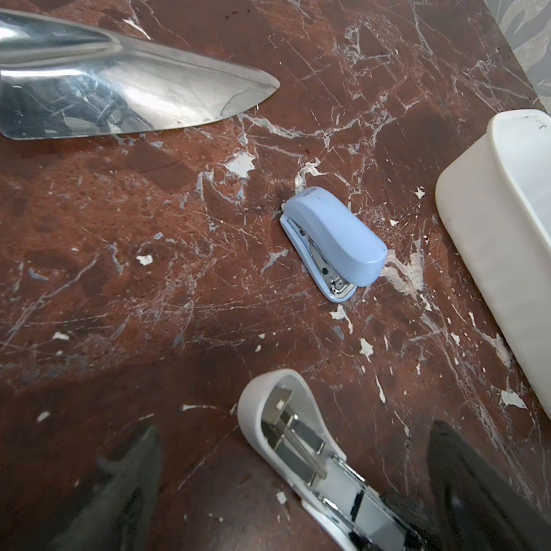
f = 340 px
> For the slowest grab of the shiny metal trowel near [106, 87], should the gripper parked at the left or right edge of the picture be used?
right
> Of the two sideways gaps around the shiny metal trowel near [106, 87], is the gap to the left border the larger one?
no
